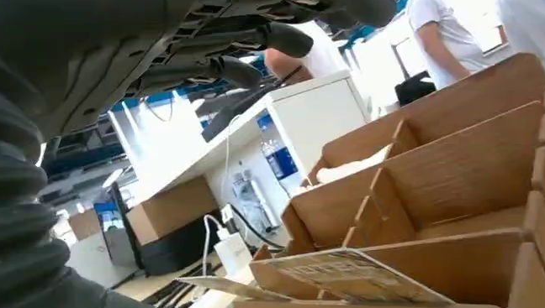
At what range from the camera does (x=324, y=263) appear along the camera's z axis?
0.126 m

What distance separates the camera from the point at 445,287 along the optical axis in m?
0.153

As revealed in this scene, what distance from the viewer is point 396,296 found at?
0.135 meters

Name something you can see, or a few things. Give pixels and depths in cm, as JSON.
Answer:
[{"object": "thin printed card", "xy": [350, 274], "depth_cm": 12.8}]

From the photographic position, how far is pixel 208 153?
760 millimetres

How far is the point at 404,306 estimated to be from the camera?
0.447ft
